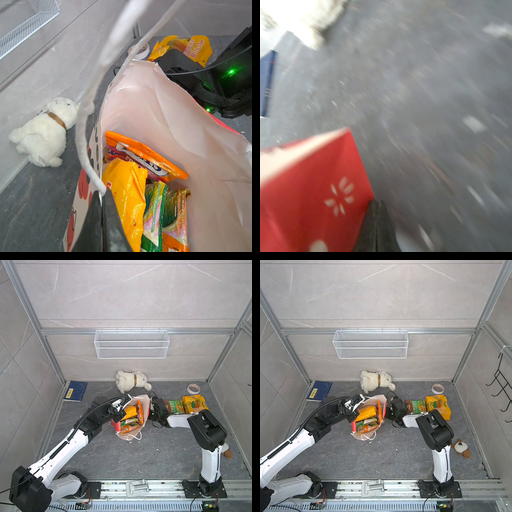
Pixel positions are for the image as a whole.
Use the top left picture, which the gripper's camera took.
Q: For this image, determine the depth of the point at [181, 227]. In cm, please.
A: 21.2 centimetres.
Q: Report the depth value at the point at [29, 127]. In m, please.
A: 0.379 metres.
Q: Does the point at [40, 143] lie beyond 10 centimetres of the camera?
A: Yes.
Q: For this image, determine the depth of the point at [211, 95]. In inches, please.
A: 8.7 inches.
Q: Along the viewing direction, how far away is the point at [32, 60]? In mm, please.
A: 401 millimetres.
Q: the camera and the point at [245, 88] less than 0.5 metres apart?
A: Yes.
